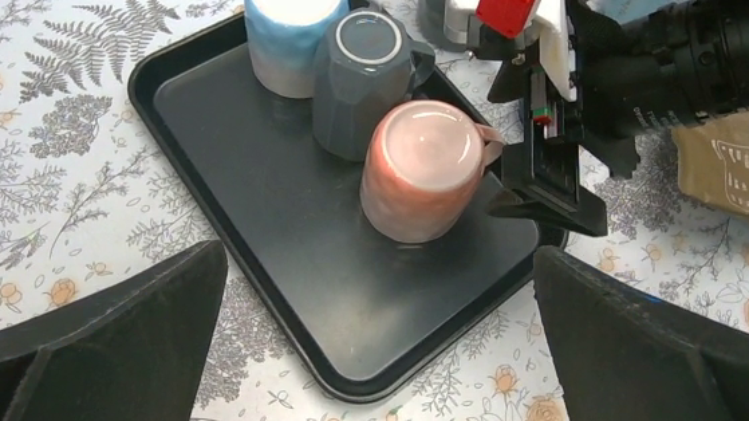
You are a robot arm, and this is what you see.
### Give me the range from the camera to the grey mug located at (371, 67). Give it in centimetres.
~36.2 centimetres

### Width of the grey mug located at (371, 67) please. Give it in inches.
~2.6 inches

